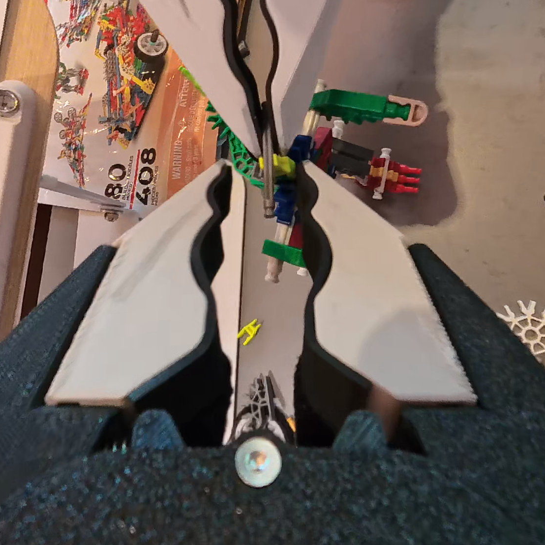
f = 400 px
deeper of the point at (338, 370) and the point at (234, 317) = the point at (234, 317)
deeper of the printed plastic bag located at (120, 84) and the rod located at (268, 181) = the printed plastic bag
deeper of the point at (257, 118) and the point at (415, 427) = the point at (257, 118)
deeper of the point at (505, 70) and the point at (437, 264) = the point at (505, 70)
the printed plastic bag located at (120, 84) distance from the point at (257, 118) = 11.1 inches
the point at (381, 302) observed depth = 3.2 inches
